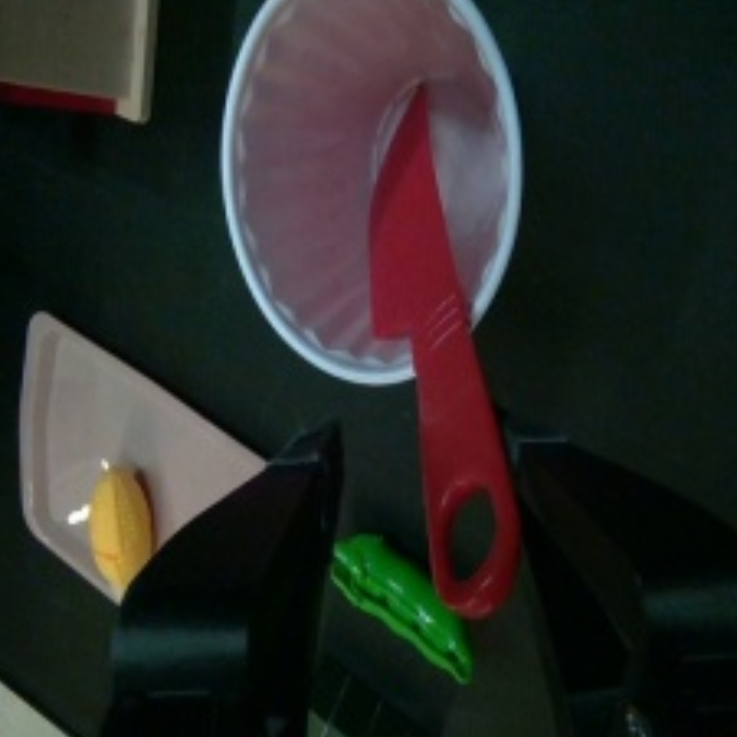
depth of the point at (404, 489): 11.6 in
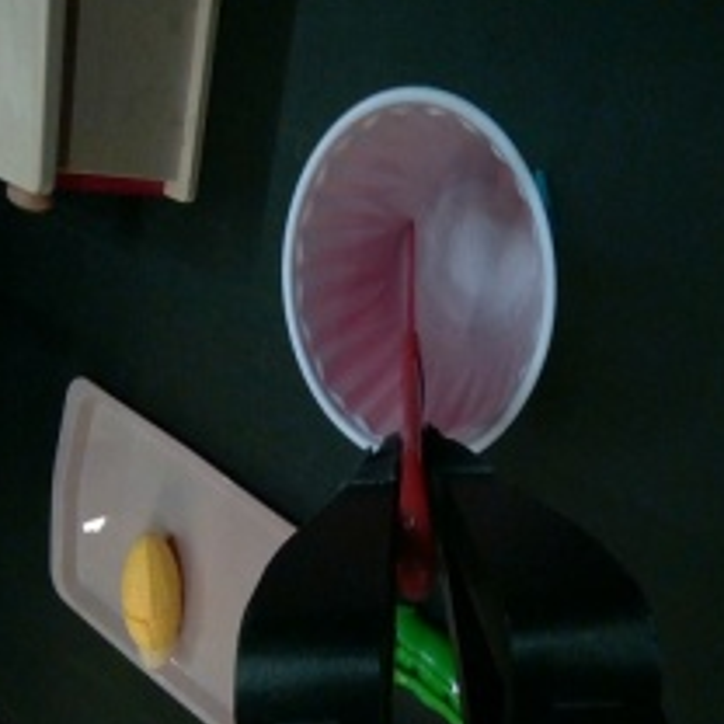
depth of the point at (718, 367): 9.8 in
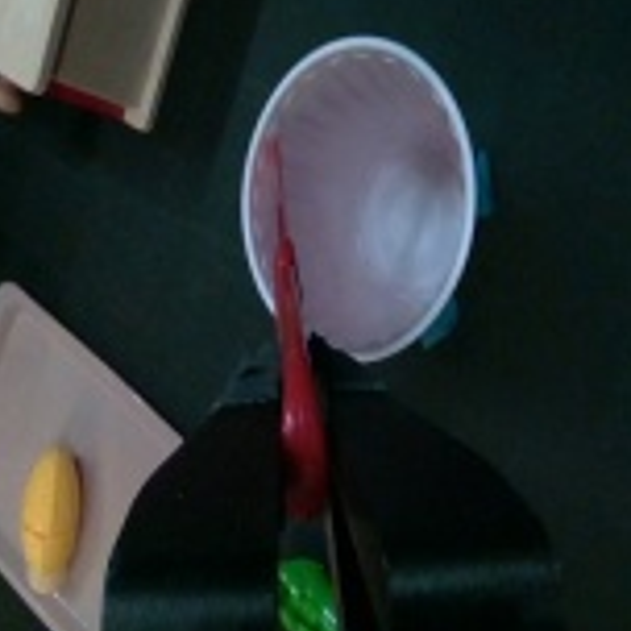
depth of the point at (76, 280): 17.3 in
